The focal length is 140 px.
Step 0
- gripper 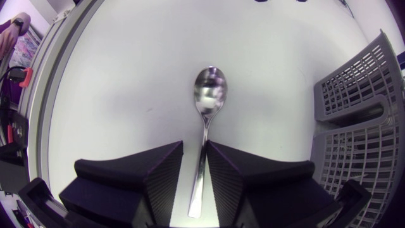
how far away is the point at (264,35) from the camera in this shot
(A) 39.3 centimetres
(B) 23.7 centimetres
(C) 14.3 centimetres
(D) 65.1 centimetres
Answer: (C)
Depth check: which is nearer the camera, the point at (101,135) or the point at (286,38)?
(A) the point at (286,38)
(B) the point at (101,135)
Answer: (B)
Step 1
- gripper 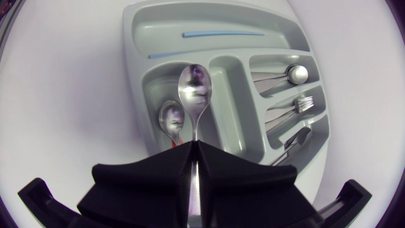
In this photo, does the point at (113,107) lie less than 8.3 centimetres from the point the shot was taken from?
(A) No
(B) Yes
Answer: (A)
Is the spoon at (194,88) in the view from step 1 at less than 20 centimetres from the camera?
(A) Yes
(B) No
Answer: (A)
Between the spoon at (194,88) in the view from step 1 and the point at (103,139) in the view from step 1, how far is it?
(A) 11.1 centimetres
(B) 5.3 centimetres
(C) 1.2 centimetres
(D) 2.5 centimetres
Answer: (A)
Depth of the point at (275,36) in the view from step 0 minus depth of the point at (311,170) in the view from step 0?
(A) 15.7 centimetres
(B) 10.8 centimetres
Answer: (B)
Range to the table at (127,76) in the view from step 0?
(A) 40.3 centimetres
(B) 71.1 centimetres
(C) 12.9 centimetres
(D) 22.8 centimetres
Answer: (C)
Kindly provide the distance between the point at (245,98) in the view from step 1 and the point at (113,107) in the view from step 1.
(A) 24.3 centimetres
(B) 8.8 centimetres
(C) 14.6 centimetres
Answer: (C)
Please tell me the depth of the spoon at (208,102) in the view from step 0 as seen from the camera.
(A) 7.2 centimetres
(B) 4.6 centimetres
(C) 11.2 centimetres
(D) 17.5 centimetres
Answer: (C)
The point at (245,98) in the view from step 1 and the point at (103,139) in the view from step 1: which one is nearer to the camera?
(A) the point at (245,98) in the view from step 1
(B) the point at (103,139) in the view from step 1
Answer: (B)
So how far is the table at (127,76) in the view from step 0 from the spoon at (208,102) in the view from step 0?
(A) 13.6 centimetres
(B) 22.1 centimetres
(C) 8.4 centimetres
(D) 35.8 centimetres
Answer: (C)
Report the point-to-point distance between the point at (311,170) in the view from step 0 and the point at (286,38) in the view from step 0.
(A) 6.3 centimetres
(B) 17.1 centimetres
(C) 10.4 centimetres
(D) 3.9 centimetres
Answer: (B)
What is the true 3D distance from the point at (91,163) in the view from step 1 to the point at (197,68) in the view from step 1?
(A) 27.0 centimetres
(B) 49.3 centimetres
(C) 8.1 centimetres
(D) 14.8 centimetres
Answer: (D)
